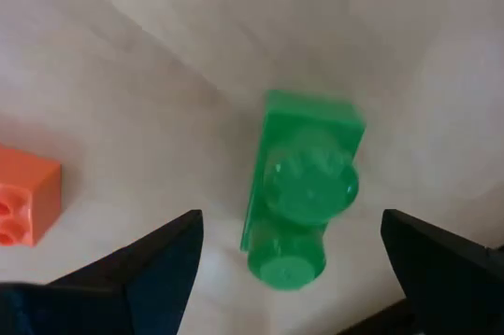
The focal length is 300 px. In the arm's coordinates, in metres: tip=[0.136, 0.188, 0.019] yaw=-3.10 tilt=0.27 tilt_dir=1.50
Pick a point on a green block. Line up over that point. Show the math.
Green block: pixel (301, 187)
Spot straight below the gripper: (292, 221)
Offset right in the picture ≈ 0.000 m
Offset up in the picture ≈ 0.025 m
Picture right, in the arm's axes = (cos(yaw), sin(yaw)) = (cos(-3.10), sin(-3.10)) = (-0.999, -0.042)
Picture up, in the arm's axes = (-sin(yaw), cos(yaw)) = (0.042, -0.999)
Move = offset right * picture right + offset up * picture up = 0.000 * (-0.999, -0.042) + 0.025 * (0.042, -0.999) = (0.001, -0.025) m
New position = tip + move = (0.136, 0.188) + (0.001, -0.025) = (0.137, 0.163) m
Length of the move = sqrt(0.001^2 + (-0.025)^2) = 0.025 m
Already lined up (within 0.02 m)? 0.025 >= 0.02, so no
